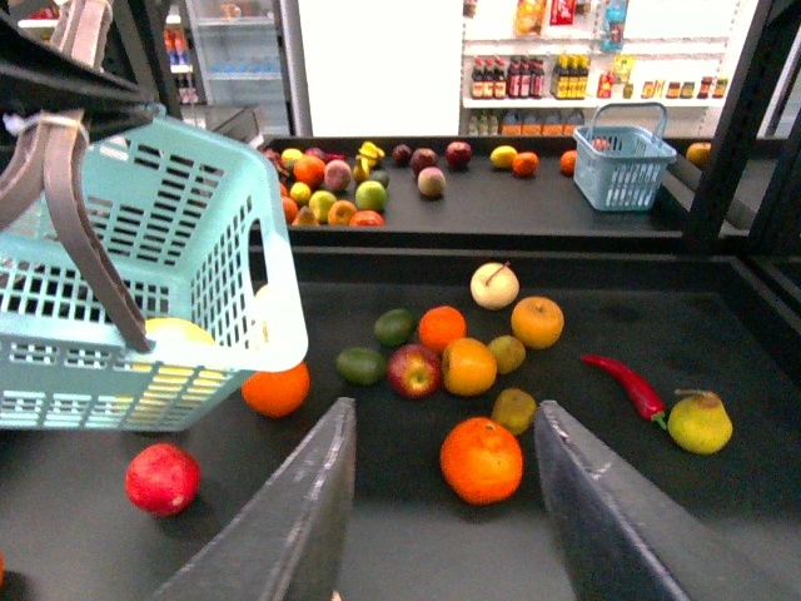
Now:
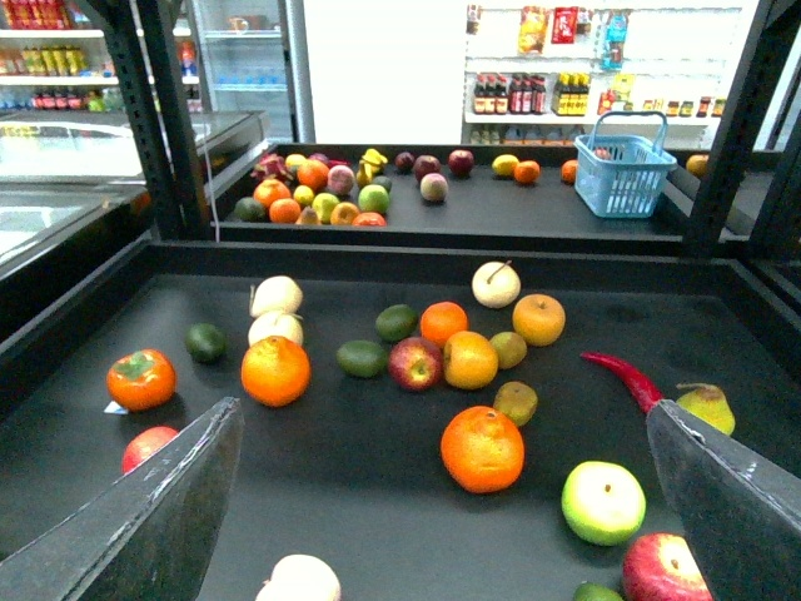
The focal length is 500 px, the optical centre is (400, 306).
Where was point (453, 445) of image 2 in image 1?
[453, 457]
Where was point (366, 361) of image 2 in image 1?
[365, 368]
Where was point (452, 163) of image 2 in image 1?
[449, 155]
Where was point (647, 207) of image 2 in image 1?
[647, 199]
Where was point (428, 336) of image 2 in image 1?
[427, 342]
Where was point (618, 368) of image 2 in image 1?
[617, 372]
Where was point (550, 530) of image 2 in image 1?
[547, 541]
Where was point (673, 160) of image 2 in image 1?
[673, 152]
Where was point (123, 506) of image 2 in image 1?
on the gripper
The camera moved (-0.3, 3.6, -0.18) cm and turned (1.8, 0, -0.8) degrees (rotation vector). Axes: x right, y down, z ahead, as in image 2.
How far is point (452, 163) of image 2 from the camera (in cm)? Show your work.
Match in image 1: (449, 155)
Lens distortion: small
Without the rotation = (449, 155) rotated by (-1.8, 0, 0.8) degrees = (451, 173)
Shift in y = 173 - 163 = 10 px
Pixels from centre = 173 - 306 = -133 px
Depth = (focal length * move down - pixels from centre * move ahead) / shift = (500 * 3.6 - (-133) * (-0.18)) / 10 = (1800 - 23.94) / 10 = 1776.06 / 10 = 177.6 cm
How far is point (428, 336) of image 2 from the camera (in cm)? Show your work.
Match in image 1: (427, 342)
Lens distortion: small
Without the rotation = (427, 342) rotated by (-1.8, 0, 0.8) degrees = (426, 358)
Shift in y = 358 - 336 = 22 px
Pixels from centre = 358 - 306 = 52 px
Depth = (focal length * move down - pixels from centre * move ahead) / shift = (500 * 3.6 - 52 * (-0.18)) / 22 = (1800 - (-9.36)) / 22 = 1809.36 / 22 = 82.2 cm
